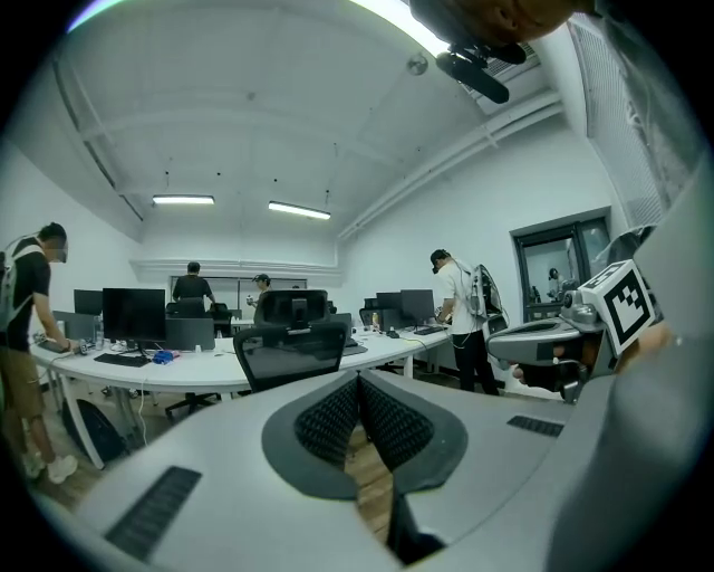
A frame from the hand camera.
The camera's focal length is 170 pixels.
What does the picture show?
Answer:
A fisheye view from a gripper of a white-walled office where several people stand around white desks with monitors and black chairs.
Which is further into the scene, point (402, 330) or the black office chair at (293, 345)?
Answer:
Point (402, 330)
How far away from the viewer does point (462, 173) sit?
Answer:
Roughly 192 cm
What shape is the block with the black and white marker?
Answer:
Roughly a cube
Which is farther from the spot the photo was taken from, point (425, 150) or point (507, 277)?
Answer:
Point (425, 150)
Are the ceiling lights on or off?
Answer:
The ceiling lights are on.
